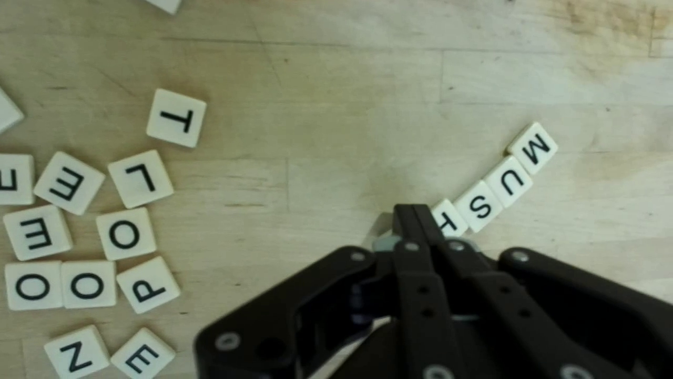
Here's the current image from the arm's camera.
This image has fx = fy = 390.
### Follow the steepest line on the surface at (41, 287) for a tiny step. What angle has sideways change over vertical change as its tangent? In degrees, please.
89

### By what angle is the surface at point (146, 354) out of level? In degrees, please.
1

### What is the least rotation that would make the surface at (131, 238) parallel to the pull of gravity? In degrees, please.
89

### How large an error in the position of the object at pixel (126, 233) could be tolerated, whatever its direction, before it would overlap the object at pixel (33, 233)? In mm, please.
10

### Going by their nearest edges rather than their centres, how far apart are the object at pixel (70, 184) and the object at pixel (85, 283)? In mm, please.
19

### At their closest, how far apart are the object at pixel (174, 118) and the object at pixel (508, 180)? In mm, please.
126

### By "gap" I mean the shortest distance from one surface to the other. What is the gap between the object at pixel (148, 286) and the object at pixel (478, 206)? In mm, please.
126

